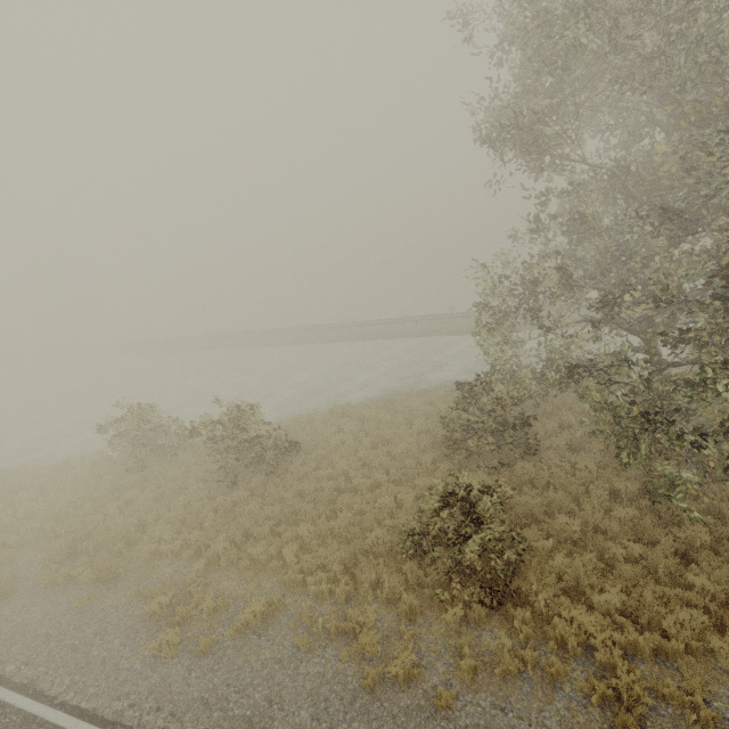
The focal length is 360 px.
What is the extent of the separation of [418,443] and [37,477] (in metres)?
17.4

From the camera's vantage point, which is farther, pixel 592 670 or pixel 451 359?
pixel 451 359

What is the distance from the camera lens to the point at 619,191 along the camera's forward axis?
1114 centimetres

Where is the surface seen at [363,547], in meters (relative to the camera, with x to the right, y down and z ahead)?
(-0.01, 4.78, 9.54)

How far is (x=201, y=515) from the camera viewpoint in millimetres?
12164

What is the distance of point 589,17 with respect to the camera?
6.57 meters

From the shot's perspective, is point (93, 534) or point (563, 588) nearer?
point (563, 588)

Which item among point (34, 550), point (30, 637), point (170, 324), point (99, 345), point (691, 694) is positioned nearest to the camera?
point (691, 694)

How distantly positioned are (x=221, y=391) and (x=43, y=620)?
17.9m

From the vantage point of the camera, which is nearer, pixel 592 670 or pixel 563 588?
pixel 592 670

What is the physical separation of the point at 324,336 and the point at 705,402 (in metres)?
29.1

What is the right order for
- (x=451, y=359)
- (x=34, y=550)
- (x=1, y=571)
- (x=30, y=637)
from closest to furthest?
(x=30, y=637)
(x=1, y=571)
(x=34, y=550)
(x=451, y=359)

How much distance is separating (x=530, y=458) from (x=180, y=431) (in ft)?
47.3

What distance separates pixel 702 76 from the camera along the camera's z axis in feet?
23.1

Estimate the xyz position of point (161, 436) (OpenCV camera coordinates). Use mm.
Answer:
(-8873, 3156, 15906)

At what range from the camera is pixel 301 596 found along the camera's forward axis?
8.81 meters

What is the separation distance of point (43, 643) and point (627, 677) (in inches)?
482

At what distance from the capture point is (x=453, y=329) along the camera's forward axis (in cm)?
3056

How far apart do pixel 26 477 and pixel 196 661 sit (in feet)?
49.0

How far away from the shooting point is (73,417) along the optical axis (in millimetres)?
26250

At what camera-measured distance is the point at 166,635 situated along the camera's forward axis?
7730 mm
